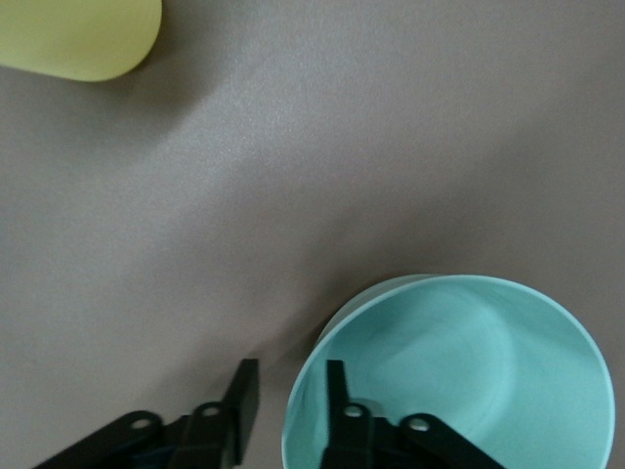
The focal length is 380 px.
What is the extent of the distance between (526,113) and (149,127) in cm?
15.1

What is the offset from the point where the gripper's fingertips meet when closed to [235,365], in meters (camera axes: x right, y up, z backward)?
(-0.025, 0.006, -0.003)

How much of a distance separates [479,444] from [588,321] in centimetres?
7.5

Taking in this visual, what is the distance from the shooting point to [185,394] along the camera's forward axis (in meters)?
0.168

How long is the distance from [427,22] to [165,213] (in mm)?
126

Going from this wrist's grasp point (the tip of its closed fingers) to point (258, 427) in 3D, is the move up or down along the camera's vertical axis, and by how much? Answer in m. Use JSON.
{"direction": "down", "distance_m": 0.025}

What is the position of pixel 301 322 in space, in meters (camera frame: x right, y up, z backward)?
(-0.006, -0.037, -0.165)

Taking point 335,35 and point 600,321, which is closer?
point 335,35

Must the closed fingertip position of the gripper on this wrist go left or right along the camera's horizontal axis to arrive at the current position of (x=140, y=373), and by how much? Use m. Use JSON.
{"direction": "left", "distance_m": 0.067}

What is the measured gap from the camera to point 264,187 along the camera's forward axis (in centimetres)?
15.3

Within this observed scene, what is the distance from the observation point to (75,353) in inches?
6.36

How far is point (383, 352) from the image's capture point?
0.170 m

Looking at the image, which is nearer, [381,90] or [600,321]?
[381,90]

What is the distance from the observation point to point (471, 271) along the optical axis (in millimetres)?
165

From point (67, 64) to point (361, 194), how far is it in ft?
0.356

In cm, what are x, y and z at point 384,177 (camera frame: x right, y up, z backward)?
(2.8, 2.5, -15.4)

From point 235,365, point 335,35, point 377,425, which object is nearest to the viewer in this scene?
point 377,425

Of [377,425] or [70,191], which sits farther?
[70,191]

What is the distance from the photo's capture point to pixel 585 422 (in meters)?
0.144

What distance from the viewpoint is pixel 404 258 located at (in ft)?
0.534

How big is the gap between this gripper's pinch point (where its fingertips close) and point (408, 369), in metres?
0.054

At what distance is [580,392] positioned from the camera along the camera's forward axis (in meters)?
0.146

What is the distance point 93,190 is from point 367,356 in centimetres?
13.5

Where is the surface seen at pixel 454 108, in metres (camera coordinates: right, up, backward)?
(0.056, 0.052, -0.150)

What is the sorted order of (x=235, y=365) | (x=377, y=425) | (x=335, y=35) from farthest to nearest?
(x=235, y=365)
(x=335, y=35)
(x=377, y=425)

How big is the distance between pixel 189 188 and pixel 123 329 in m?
0.068

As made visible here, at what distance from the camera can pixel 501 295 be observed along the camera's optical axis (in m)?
0.154
